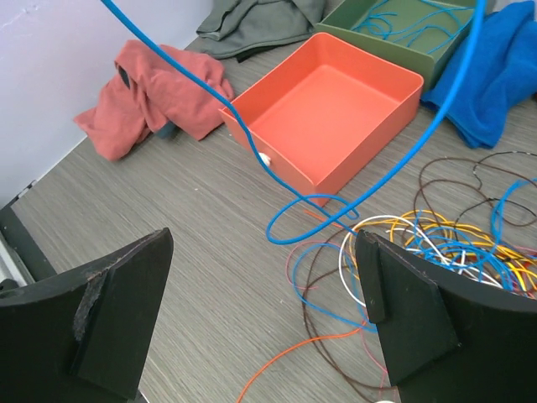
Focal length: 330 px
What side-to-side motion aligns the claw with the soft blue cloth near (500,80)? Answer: About 26.3 centimetres right.
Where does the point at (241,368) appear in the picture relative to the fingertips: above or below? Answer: The point at (241,368) appears below the fingertips in the picture.
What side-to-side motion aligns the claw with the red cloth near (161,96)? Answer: About 15.6 centimetres left.
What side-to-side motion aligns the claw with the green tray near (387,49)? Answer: About 15.6 centimetres right.
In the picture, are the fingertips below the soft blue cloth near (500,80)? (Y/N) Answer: Y.
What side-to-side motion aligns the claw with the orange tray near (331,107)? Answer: About 9.0 centimetres right.
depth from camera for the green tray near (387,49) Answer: The camera is 42.9 centimetres from the green tray near (387,49).
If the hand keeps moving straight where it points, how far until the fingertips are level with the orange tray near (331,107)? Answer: 33.0 centimetres from the fingertips.
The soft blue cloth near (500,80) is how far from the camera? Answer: About 36.8 centimetres.
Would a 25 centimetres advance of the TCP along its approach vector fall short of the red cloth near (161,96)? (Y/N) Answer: Y
